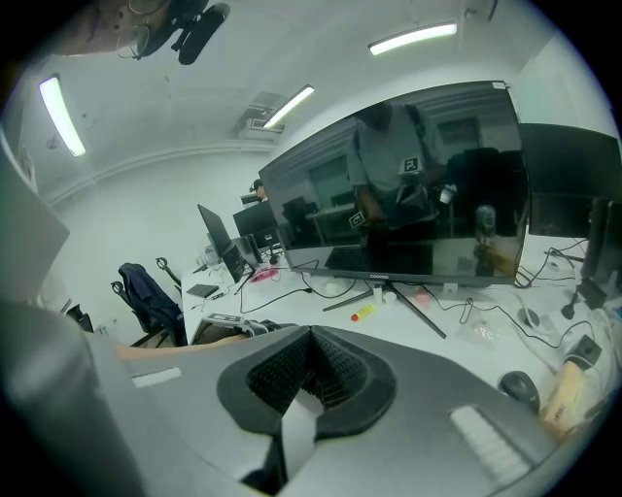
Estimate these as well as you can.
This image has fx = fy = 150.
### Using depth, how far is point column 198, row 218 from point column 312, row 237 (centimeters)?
The distance from point column 198, row 218 to point column 312, row 237 is 312.9cm.

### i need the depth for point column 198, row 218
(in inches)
The camera is separated from point column 198, row 218 by 97.8in.

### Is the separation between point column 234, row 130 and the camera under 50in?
No.

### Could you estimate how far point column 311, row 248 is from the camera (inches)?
The z-distance from the camera to point column 311, row 248 is 17.4in.

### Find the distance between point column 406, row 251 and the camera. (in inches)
The range from the camera to point column 406, row 251 is 10.9in.

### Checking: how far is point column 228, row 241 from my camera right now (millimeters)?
From the viewpoint of this photo, point column 228, row 241 is 807mm away.

